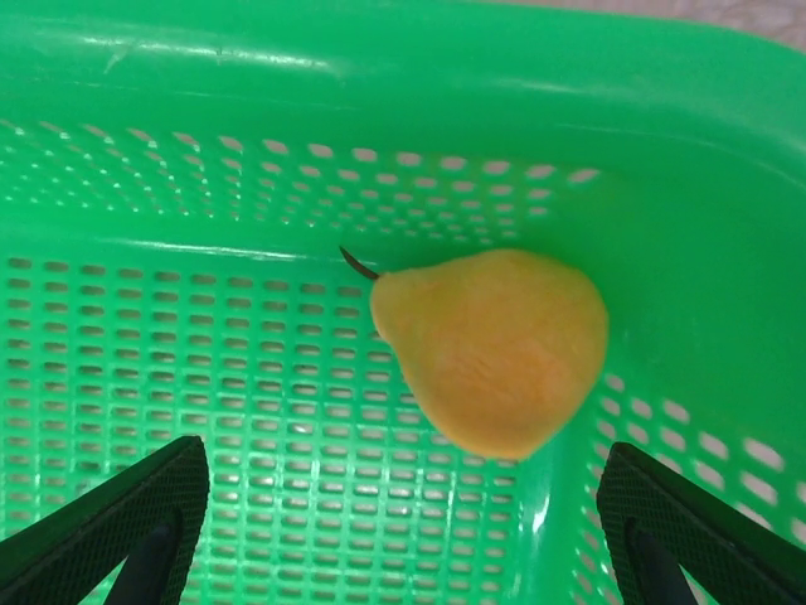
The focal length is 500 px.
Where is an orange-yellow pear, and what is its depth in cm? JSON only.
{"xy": [498, 354], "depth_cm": 11.2}
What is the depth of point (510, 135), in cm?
7.3
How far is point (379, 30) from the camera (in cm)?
6.4
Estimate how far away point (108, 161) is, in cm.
10.2
